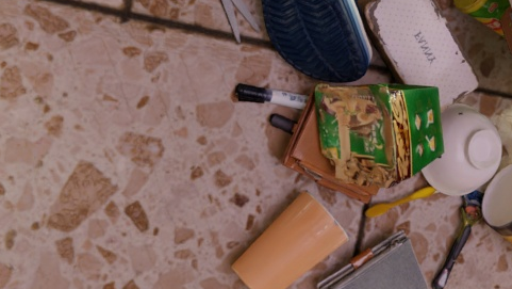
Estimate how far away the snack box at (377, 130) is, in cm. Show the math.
Opposite edges: (317, 134), (442, 134)
Physical size ~ 14.0 cm
Size in pixels = 442 - 317 = 125 px
Focal length ~ 980 px
Depth = focal length * physical size / size in pixels = 980 * 14.0 / 125 = 109.8 cm
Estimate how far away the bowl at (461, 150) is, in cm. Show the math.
Opposite edges: (475, 109), (446, 195)
Physical size ~ 11.3 cm
Size in pixels = sqrt((475 - 446)**2 + (195 - 109)**2) = 91 px
Depth = focal length * physical size / size in pixels = 980 * 11.3 / 91 = 121.7 cm
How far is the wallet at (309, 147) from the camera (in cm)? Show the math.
Opposite edges: (304, 108), (368, 203)
Physical size ~ 13.4 cm
Size in pixels = sqrt((368 - 304)**2 + (203 - 108)**2) = 115 px
Depth = focal length * physical size / size in pixels = 980 * 13.4 / 115 = 114.2 cm
